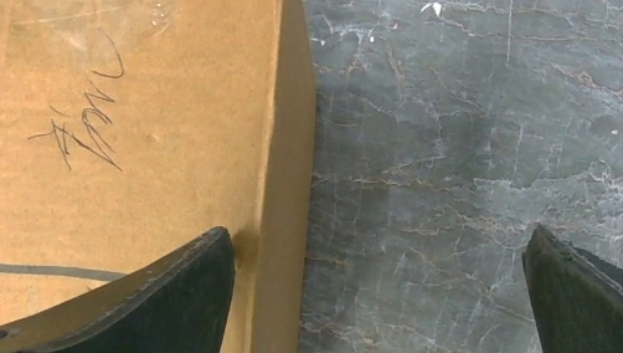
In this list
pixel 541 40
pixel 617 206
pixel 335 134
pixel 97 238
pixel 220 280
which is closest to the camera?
pixel 220 280

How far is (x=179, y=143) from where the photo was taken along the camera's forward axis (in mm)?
163

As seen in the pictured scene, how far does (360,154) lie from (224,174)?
0.16m

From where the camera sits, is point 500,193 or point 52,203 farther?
point 500,193

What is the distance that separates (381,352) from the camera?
0.29 metres

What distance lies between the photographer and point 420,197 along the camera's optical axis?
11.61 inches

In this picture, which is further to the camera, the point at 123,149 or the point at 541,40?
the point at 541,40

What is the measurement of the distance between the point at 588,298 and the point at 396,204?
20.2 centimetres

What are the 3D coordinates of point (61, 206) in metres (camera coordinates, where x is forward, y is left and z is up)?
(0.166, 0.071, -0.009)

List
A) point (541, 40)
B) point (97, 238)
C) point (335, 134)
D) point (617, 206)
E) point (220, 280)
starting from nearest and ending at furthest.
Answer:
point (220, 280), point (97, 238), point (617, 206), point (541, 40), point (335, 134)

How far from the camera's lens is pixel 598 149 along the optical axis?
10.34 inches

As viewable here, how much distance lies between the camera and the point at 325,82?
327mm

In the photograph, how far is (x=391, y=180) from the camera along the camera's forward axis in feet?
0.99

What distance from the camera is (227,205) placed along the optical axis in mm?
159

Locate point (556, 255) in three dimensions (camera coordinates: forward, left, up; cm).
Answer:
(11.6, -5.6, -1.8)

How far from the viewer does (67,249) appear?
0.16m

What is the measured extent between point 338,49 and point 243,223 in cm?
19.6

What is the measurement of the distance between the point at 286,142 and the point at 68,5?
0.255 ft

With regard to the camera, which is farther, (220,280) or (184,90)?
(184,90)

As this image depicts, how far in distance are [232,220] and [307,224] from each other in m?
0.15

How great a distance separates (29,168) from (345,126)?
0.605 feet

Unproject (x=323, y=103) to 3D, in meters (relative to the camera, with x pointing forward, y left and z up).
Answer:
(0.326, -0.008, 0.044)

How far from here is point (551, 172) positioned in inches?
10.63
